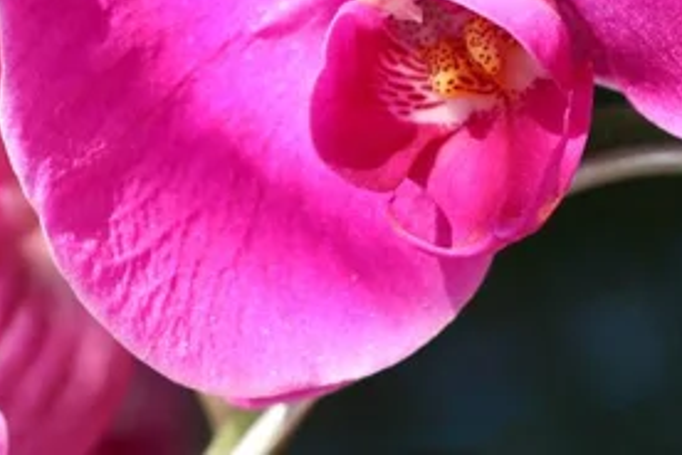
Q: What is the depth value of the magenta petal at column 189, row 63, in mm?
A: 316 millimeters
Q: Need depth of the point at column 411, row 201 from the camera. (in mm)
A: 311 millimeters
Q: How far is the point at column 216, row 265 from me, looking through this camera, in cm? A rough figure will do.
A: 31 centimeters
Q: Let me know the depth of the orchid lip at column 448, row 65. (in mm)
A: 313 millimeters
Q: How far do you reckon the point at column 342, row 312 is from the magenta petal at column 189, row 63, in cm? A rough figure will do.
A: 3 centimeters
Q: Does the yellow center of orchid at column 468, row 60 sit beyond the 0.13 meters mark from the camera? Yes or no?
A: Yes
